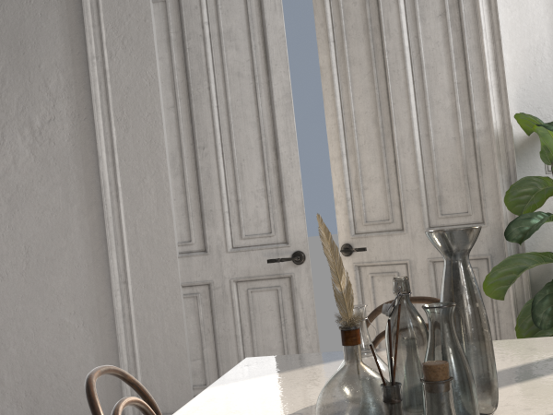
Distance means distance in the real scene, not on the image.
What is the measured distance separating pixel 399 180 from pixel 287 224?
711 millimetres

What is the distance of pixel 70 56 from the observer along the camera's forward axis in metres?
4.96

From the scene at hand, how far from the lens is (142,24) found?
4866mm

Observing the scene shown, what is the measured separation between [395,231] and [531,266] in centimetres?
91

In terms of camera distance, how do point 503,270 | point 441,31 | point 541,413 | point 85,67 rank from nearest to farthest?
point 541,413
point 503,270
point 441,31
point 85,67

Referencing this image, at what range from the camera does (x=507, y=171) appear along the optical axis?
14.5ft

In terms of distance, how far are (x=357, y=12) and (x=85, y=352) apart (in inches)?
104

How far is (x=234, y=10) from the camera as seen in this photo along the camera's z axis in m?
4.79

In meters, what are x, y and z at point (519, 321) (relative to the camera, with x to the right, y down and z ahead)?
(1.26, 0.59, 4.27)

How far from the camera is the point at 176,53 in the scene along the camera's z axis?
16.0 ft

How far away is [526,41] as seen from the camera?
4.41 meters

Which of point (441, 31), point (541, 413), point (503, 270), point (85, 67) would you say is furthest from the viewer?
point (85, 67)

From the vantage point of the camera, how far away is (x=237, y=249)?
478 centimetres

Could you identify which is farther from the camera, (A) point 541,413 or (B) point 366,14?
(B) point 366,14

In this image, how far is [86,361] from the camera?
16.3ft

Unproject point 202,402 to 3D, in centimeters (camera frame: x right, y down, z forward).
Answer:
(-19, 49, 207)

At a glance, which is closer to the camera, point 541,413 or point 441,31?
point 541,413

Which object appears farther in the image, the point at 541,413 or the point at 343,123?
the point at 343,123

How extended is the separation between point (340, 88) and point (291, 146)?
1.88 feet

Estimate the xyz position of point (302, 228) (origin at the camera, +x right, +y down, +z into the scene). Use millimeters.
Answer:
(150, 119, 4699)

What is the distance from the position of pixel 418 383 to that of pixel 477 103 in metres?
3.16

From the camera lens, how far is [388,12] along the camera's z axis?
4.78 m

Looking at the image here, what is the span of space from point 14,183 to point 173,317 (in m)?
1.31
